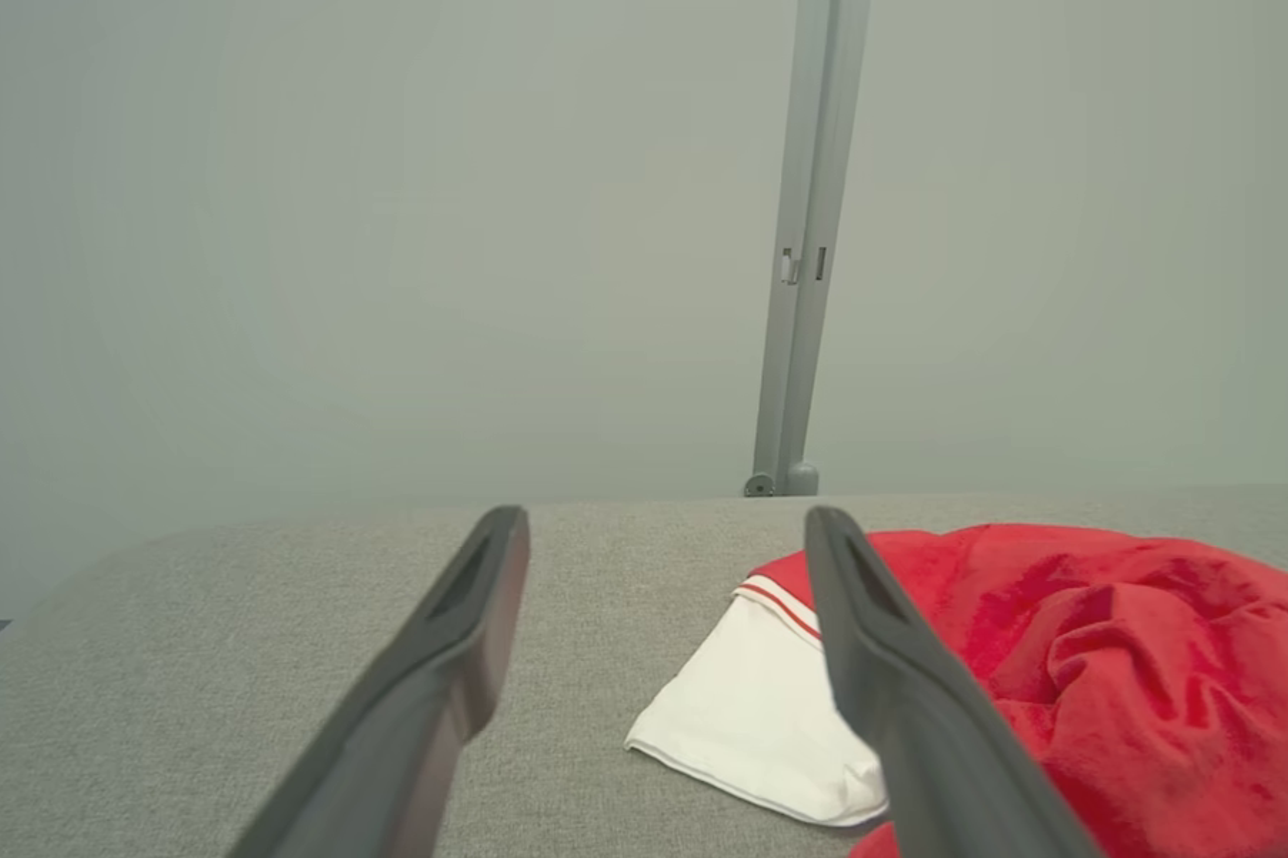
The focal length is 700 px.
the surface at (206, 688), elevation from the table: 0.0cm
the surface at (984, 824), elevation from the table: 18.5cm
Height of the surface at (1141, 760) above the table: 4.6cm
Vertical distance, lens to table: 24.1cm
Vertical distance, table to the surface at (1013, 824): 18.5cm
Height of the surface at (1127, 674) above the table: 6.0cm
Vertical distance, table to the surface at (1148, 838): 2.9cm
